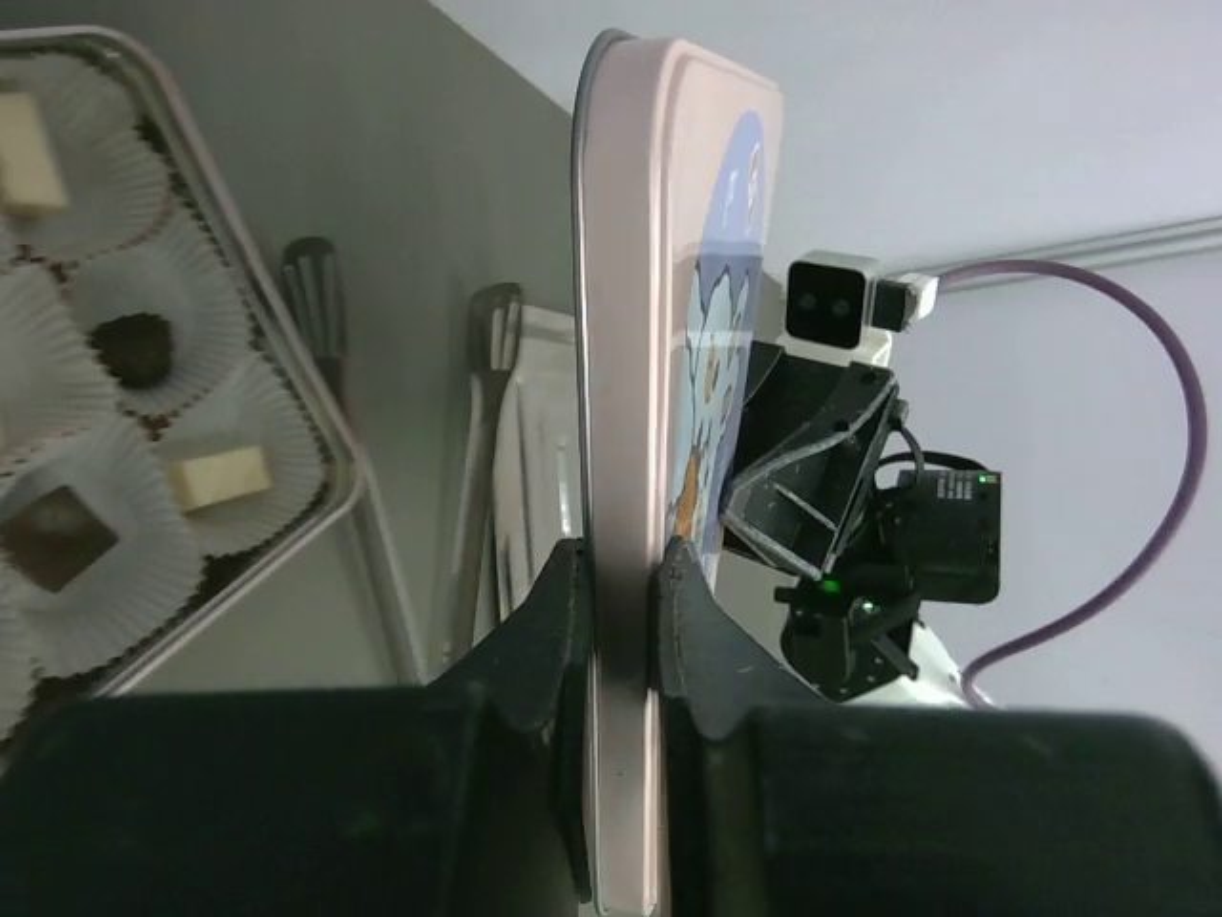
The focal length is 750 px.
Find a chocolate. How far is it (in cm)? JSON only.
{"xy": [52, 539], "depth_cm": 24.5}
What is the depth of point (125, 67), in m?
0.256
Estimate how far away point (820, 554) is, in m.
0.325
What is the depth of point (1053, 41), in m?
0.499
